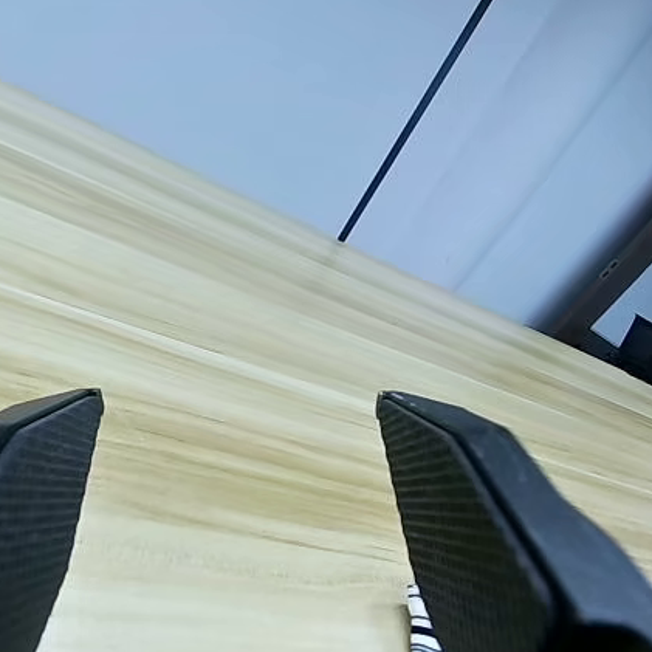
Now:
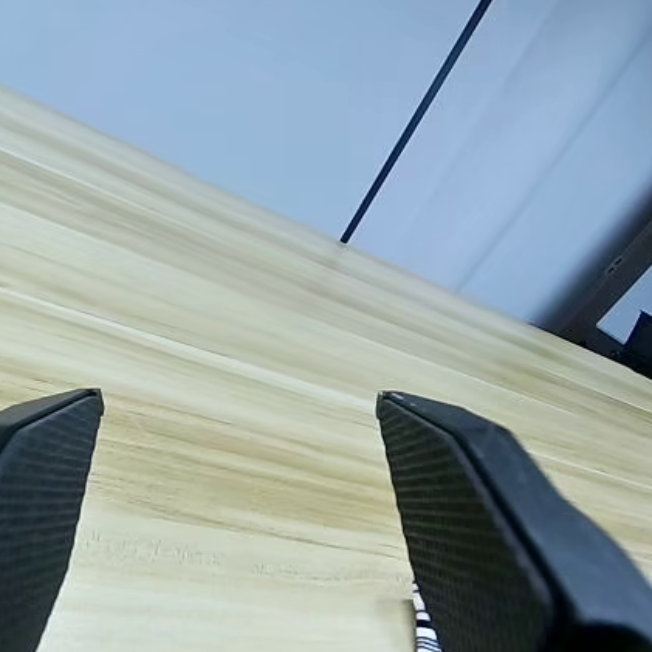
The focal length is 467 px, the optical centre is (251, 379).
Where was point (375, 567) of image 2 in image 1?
[369, 571]
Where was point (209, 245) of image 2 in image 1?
[205, 240]
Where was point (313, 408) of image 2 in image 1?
[308, 406]
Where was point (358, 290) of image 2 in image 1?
[355, 288]
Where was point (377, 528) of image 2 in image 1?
[371, 531]
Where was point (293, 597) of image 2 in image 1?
[284, 602]
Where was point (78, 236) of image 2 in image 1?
[70, 228]
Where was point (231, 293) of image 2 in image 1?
[226, 289]
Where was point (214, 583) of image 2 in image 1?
[202, 587]
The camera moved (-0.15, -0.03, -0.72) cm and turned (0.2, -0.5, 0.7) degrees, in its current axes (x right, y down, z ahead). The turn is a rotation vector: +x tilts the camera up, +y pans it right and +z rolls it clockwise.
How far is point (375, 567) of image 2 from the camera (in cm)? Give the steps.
Same point in image 1: (369, 571)
Lens distortion: small
With the camera's turn undone = (369, 571) rotated by (-0.2, 0.5, -0.7) degrees = (376, 572)
Shift in y = 572 - 567 = 5 px, too small to triangulate
Depth by eye ≈ 23.7 cm
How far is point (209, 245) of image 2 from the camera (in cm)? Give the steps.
Same point in image 1: (205, 240)
Lens distortion: small
With the camera's turn undone = (205, 240) rotated by (-0.2, 0.5, -0.7) degrees = (207, 242)
Shift in y = 242 - 245 = -3 px, too small to triangulate
Depth by eye ≈ 51.9 cm
